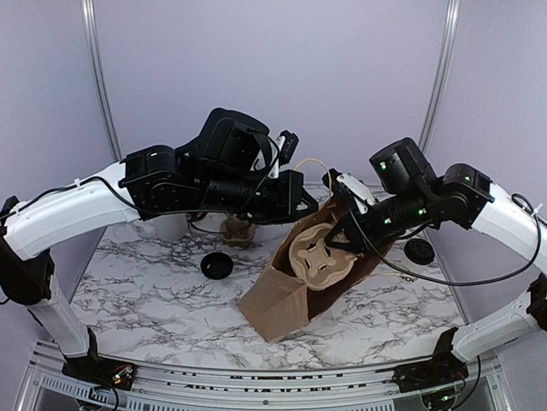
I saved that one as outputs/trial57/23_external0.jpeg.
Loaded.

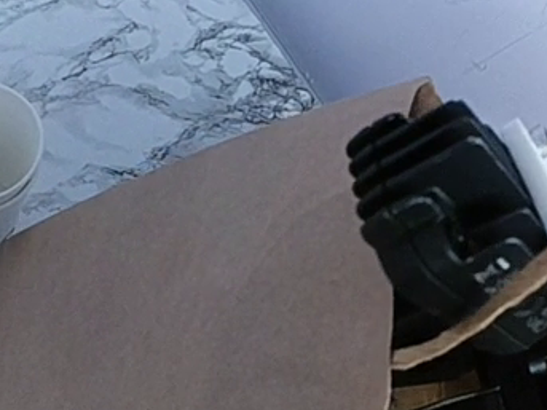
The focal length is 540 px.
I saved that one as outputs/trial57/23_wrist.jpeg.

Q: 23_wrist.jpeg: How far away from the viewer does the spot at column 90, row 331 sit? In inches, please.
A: Looks like 9.2 inches.
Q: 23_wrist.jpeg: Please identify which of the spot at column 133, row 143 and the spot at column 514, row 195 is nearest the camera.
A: It's the spot at column 514, row 195.
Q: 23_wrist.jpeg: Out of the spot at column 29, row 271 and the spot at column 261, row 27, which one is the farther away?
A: The spot at column 261, row 27, by depth.
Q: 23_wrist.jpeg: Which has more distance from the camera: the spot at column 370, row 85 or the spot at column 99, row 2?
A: The spot at column 370, row 85 is the farther one.
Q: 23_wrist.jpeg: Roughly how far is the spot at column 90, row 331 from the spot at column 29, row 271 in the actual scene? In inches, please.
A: I'd say 4.4 inches.
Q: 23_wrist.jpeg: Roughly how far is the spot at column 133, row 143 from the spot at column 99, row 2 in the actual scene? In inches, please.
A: Estimated: 7.5 inches.
